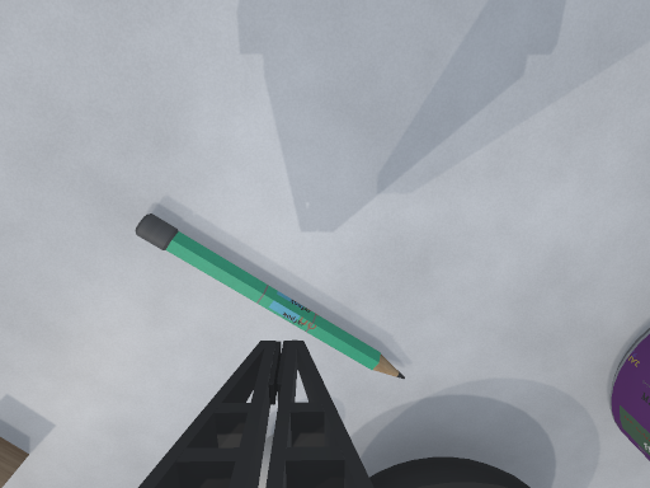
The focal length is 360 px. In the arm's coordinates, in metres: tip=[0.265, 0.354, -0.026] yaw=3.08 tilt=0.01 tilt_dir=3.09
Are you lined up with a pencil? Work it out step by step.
Pencil: pixel (260, 292)
Where the gripper would land: (291, 279)
Offset right in the image ≈ -0.011 m
Offset up in the image ≈ -0.002 m
Image right, in the arm's axes = (cos(yaw), sin(yaw)) = (cos(3.08), sin(3.08)) = (-0.998, 0.062)
Image up, in the arm's axes = (-sin(yaw), cos(yaw)) = (-0.062, -0.998)
Move = offset right * image right + offset up * image up = -0.011 * (-0.998, 0.062) + (-0.002) * (-0.062, -0.998) = (0.011, 0.001) m
Goal = tip + move = (0.265, 0.354) + (0.011, 0.001) = (0.276, 0.355) m
Distance to move = sqrt(0.011^2 + 0.001^2) = 0.011 m
Lined up (within 0.02 m)? 0.011 < 0.02, so yes
